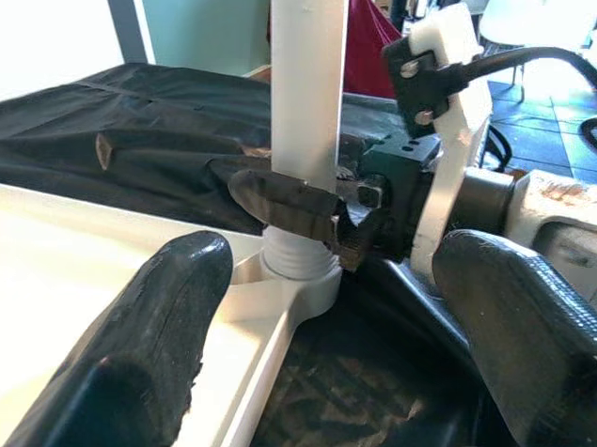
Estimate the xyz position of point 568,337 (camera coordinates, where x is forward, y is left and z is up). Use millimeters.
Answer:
(59, -42, -18)

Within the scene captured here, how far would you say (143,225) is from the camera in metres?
0.24

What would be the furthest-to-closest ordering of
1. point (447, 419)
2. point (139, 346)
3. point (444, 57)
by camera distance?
point (447, 419) → point (444, 57) → point (139, 346)

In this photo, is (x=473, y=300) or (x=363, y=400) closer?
(x=473, y=300)

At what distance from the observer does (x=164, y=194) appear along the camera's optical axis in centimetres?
30.8

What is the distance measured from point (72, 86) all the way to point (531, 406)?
0.64 meters

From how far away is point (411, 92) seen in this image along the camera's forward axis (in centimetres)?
13.8

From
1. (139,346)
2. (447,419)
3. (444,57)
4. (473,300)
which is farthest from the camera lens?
(447,419)

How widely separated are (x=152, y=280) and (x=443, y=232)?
0.12m

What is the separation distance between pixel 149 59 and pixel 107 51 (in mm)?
125

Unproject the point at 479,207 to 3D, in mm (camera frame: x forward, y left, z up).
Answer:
(150, -71, 7)

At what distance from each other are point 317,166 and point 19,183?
26.7 centimetres

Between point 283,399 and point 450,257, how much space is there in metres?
0.13

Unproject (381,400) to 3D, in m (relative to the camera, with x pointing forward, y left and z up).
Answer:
(0.184, -0.040, -0.085)

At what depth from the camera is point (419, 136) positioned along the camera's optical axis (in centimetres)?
15.0

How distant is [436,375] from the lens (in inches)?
7.59

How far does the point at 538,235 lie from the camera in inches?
5.48

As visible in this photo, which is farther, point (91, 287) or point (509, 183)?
point (91, 287)

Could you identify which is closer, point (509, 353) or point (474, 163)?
point (509, 353)

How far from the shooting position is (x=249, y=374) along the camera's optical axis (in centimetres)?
18.5

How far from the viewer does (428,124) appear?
143 millimetres

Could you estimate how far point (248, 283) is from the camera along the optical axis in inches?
8.42

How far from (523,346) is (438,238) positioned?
87mm
